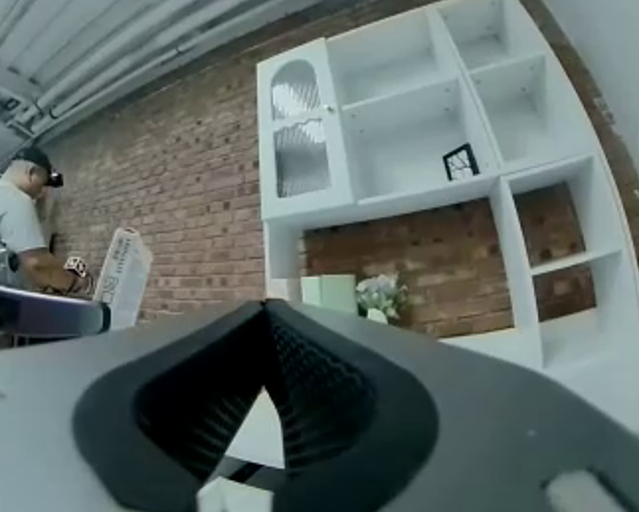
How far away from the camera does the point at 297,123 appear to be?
3.010 feet

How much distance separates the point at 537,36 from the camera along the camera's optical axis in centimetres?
67.5

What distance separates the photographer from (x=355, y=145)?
1009 mm

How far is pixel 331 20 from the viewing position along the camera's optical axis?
1.249m

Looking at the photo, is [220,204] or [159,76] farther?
[159,76]

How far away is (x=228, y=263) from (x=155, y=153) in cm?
91.7

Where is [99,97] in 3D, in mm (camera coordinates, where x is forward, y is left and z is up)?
(1691, 1698, 1127)

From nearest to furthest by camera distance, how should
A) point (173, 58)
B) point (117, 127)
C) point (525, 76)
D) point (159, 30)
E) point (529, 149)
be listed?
point (525, 76)
point (529, 149)
point (159, 30)
point (173, 58)
point (117, 127)

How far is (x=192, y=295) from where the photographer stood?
1.397m

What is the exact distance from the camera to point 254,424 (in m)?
0.668

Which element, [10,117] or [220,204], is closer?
[220,204]

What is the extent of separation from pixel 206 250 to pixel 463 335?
3.669 feet

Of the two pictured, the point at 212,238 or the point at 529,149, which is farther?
the point at 212,238

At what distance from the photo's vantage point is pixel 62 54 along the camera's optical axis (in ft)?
5.068

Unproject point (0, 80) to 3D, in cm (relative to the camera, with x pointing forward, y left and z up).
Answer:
(147.9, 292.9, 137.8)

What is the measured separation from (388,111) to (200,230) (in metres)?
1.029

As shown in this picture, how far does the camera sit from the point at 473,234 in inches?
39.96

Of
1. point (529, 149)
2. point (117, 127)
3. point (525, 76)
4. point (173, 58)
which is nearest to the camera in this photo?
point (525, 76)

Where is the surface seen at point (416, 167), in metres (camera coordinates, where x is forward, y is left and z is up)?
(1.026, -0.352, 0.300)

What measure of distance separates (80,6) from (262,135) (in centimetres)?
193.6

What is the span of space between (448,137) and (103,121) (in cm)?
248.9

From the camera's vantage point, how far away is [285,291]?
2.888 feet

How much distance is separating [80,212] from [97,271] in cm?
57.8
